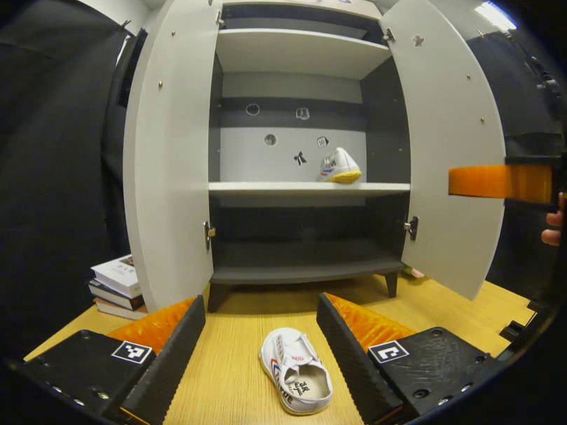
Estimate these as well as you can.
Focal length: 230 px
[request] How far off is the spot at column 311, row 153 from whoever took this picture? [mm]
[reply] 665 millimeters
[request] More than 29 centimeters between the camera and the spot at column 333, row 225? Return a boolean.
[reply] true
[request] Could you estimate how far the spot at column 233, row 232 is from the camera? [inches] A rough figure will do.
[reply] 27 inches
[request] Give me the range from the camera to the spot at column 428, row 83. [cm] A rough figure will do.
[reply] 32 centimeters
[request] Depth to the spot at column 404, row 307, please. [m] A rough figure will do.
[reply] 0.44 meters
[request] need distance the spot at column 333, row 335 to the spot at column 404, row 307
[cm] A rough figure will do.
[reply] 45 centimeters
